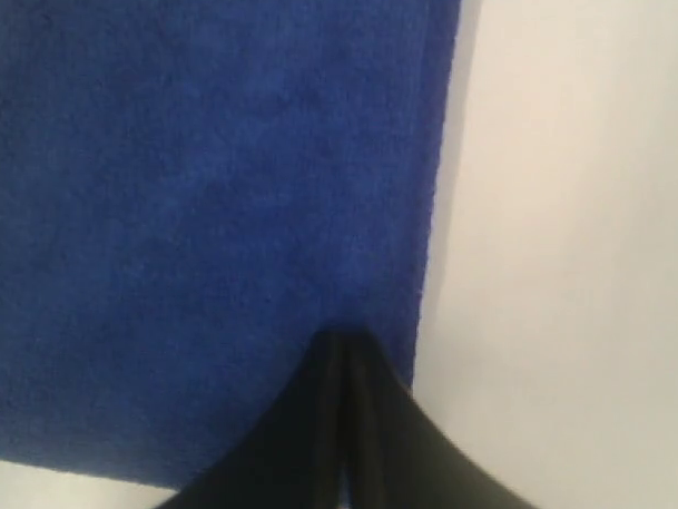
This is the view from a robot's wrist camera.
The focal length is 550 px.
- Tell me the distance between the camera and pixel (330, 420). I need it in centimeters. Leave out the unit.
= 8.4
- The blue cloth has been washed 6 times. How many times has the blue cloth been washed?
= 6 times
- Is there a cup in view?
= No, there is no cup in view.
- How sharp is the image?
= The image is soft and somewhat blurry, especially around the gripper.
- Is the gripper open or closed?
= The gripper looks closed, with its dark fingers together.
- What's the distance to pixel (500, 195) from the camera position in centimeters? Leave out the unit.
= 11.5
- I'd like the distance from the camera to pixel (187, 339). I need it in centimeters. Leave out the unit.
= 13.0
